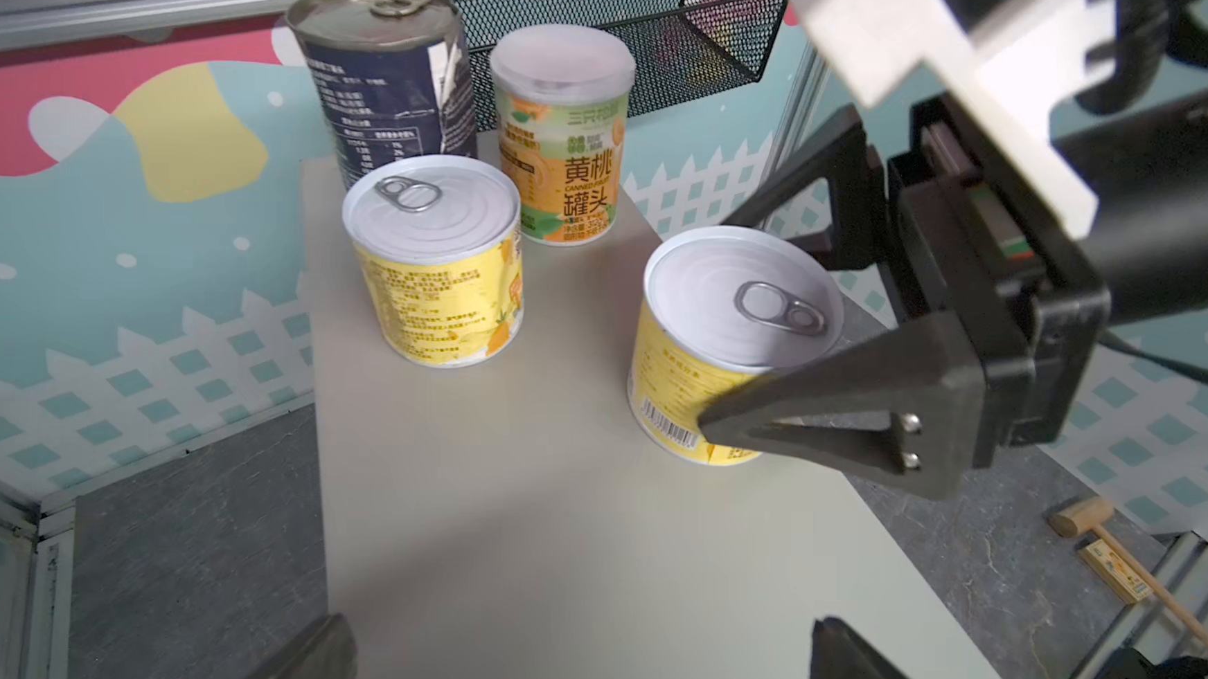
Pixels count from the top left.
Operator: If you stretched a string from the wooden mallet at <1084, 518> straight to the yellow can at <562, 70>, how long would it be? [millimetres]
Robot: Roughly 760 mm
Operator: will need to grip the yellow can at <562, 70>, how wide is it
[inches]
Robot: Roughly 2.7 in
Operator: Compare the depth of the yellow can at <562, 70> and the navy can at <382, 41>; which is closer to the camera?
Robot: The navy can
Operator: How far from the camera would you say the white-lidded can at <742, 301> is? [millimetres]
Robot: Roughly 177 mm
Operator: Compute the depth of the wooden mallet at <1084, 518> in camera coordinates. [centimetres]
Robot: Roughly 55.8 cm
